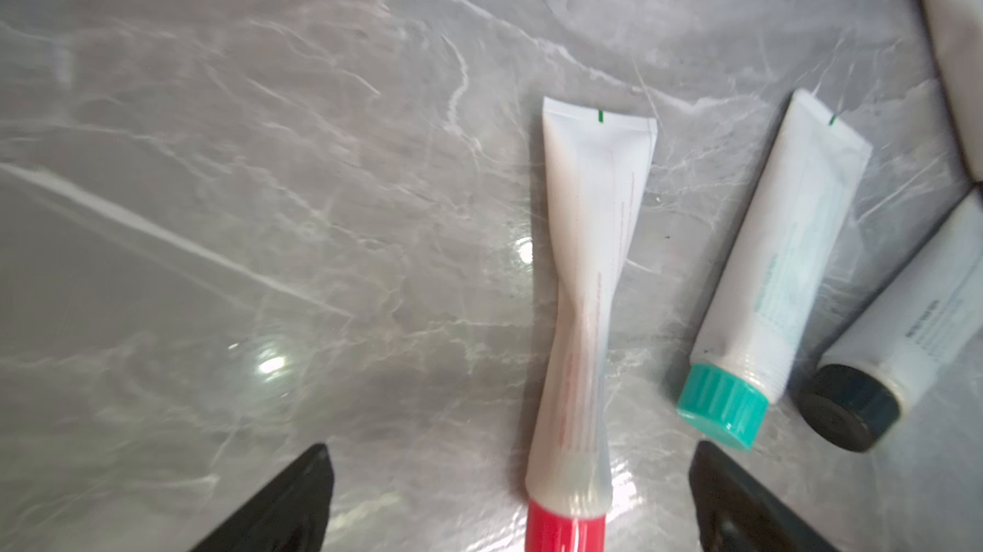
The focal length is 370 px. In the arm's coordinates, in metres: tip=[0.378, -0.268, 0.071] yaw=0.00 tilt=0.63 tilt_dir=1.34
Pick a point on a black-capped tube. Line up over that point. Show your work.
Black-capped tube: at (921, 325)
Where the gripper would land: (495, 409)
Error right in the picture ~ 0.184 m
Error up in the picture ~ 0.031 m
Picture right, in the arm's axes = (cos(yaw), sin(yaw)) = (cos(0.00), sin(0.00)) = (1.000, 0.000)
Picture up, in the arm's axes = (-sin(yaw), cos(yaw)) = (0.000, 1.000)
Move = error right * picture right + error up * picture up = 0.184 * (1.000, 0.000) + 0.031 * (0.000, 1.000) = (0.184, 0.031) m
Goal = tip + move = (0.378, -0.268) + (0.184, 0.031) = (0.562, -0.237) m
Distance to move = sqrt(0.184**2 + 0.031**2) = 0.187 m
Lined up before the move (within 0.02 m)? 0.187 >= 0.02, so no
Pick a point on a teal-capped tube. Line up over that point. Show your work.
Teal-capped tube: at (779, 251)
Where the gripper would land: (495, 409)
Error right in the picture ~ 0.121 m
Error up in the picture ~ 0.061 m
Picture right, in the arm's axes = (cos(yaw), sin(yaw)) = (cos(0.00), sin(0.00)) = (1.000, 0.000)
Picture up, in the arm's axes = (-sin(yaw), cos(yaw)) = (0.000, 1.000)
Move = error right * picture right + error up * picture up = 0.121 * (1.000, 0.000) + 0.061 * (0.000, 1.000) = (0.121, 0.061) m
Goal = tip + move = (0.378, -0.268) + (0.121, 0.061) = (0.499, -0.207) m
Distance to move = sqrt(0.121**2 + 0.061**2) = 0.136 m
Lined up before the move (within 0.02 m)? 0.136 >= 0.02, so no
